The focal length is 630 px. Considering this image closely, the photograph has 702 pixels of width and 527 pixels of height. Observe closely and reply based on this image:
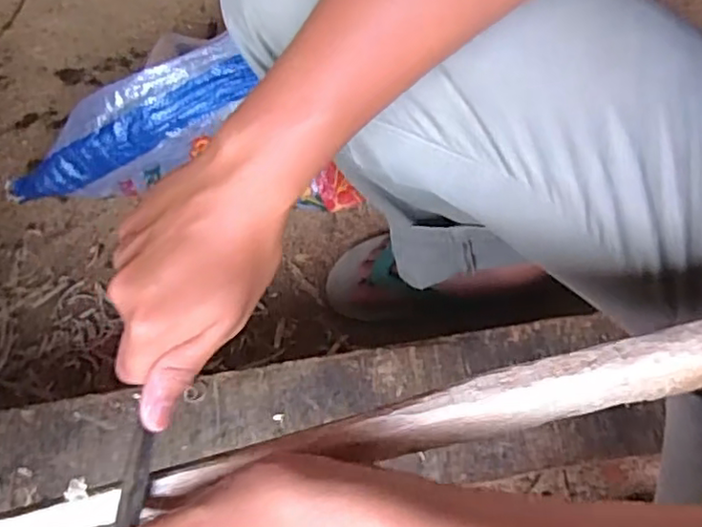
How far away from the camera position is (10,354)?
25.93 inches

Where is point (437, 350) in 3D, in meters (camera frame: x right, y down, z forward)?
(0.074, 0.070, 0.548)

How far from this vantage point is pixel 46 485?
533mm

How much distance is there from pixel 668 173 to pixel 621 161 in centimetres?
3.1

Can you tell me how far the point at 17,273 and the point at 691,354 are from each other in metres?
0.668

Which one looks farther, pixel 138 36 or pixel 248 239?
pixel 138 36

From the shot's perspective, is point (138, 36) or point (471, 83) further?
point (138, 36)

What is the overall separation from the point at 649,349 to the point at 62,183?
0.591 m

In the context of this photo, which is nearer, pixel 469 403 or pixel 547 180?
pixel 469 403

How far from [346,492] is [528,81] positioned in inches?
9.58

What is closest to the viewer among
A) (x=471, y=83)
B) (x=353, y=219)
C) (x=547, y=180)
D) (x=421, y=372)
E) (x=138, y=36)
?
(x=471, y=83)

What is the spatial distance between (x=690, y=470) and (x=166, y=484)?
297 mm

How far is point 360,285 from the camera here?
0.697m

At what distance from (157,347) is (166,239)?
0.176ft

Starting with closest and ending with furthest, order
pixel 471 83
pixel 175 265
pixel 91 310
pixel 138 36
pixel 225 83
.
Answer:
pixel 175 265 → pixel 471 83 → pixel 225 83 → pixel 91 310 → pixel 138 36

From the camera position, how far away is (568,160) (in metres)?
0.384

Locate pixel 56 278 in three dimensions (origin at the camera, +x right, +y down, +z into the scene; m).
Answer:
(-0.326, 0.012, 0.707)

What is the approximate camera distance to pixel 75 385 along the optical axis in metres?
0.646

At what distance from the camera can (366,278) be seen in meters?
0.697

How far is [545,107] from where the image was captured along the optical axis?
370 mm

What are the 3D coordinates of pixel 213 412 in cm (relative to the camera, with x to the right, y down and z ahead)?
(-11.5, 12.0, 55.0)

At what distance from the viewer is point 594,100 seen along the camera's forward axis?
373 mm

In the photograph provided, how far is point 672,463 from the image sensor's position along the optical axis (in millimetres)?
409
